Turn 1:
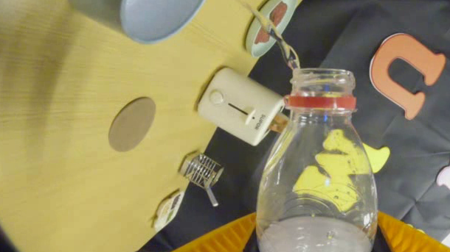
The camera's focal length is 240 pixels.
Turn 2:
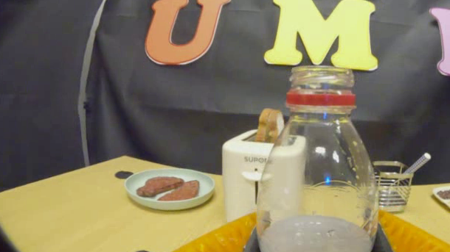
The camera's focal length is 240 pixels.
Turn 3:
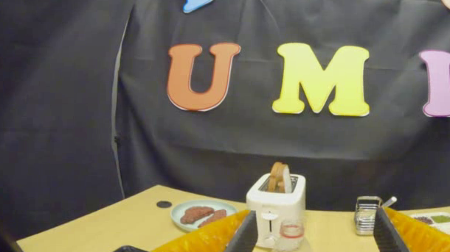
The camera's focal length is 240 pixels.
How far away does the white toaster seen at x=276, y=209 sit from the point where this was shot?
46.9 centimetres.
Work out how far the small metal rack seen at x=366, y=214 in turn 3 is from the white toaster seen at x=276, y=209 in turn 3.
25.5 centimetres.
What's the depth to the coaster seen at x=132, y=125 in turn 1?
35.2 centimetres.
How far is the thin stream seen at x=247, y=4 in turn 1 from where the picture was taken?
40.0 centimetres.
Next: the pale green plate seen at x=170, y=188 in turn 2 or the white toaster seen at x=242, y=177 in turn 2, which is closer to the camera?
The white toaster.
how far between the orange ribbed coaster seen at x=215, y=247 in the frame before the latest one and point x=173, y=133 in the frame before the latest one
67.8 centimetres.
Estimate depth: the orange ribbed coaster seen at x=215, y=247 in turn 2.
10.3 centimetres.
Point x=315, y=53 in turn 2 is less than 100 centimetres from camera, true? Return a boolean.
True
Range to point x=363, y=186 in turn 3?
70.3 centimetres.
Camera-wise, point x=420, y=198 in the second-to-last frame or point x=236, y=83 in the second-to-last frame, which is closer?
Point x=420, y=198 in the second-to-last frame.
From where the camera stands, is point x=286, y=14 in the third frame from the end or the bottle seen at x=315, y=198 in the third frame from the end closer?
The bottle seen at x=315, y=198 in the third frame from the end.
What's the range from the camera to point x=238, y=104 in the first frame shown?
47.9 centimetres.
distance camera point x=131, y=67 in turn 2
81.6 centimetres.
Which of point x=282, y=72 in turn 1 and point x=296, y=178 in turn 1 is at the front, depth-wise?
Point x=296, y=178 in turn 1.
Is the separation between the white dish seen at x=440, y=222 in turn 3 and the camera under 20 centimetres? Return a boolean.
False
